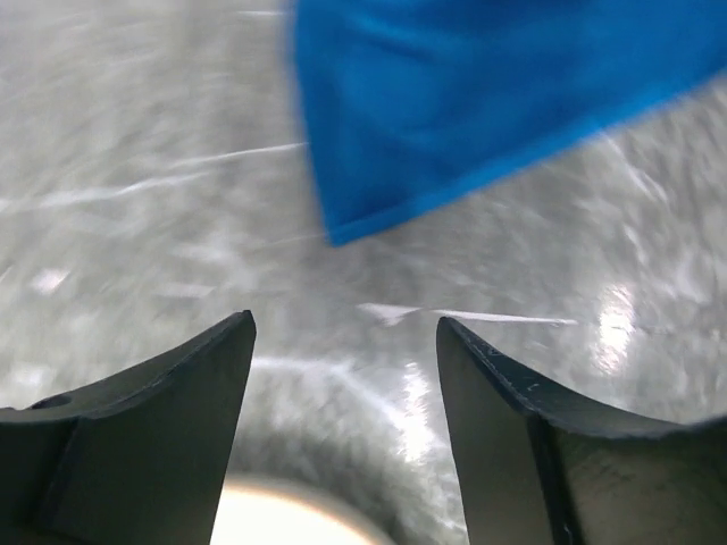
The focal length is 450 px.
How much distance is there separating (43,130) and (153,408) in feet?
0.778

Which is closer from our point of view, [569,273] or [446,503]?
[569,273]

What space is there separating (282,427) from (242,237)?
4.01 inches

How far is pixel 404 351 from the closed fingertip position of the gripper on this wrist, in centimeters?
7.6

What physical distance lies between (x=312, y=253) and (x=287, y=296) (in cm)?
2.6

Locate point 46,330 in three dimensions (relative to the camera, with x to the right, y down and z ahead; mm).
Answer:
(-185, 33, 257)

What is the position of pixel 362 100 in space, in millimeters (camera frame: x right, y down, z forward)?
(0, -82, 207)

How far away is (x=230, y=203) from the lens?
22.7 cm

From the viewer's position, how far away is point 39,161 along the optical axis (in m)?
0.245

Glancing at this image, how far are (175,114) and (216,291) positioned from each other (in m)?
0.094

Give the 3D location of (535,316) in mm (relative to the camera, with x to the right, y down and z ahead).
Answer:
(80, 19, 204)

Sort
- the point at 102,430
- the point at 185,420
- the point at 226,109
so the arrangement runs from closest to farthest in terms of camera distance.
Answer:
the point at 102,430 < the point at 185,420 < the point at 226,109

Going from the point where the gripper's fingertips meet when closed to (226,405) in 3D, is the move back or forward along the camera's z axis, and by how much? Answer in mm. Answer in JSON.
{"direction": "back", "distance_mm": 27}

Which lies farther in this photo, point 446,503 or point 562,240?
point 446,503

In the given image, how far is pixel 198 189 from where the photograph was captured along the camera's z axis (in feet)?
0.752

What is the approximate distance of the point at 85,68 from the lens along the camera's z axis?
0.767 feet

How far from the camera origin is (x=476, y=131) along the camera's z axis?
0.652 ft

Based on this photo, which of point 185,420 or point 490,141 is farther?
point 490,141

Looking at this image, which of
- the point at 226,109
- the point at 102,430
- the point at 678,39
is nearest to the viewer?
the point at 102,430

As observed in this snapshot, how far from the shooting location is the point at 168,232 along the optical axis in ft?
0.772

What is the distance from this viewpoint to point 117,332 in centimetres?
24.8

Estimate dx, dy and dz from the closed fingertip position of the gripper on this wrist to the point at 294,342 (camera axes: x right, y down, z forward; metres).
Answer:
(-0.029, 0.017, 0.079)

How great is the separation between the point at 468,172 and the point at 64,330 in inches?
9.47

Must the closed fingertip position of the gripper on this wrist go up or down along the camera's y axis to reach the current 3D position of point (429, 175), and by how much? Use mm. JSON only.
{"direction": "up", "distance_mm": 64}

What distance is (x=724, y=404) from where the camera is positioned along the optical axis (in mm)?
193

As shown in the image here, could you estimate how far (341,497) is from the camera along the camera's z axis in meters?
0.232

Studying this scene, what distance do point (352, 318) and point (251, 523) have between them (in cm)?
11.1
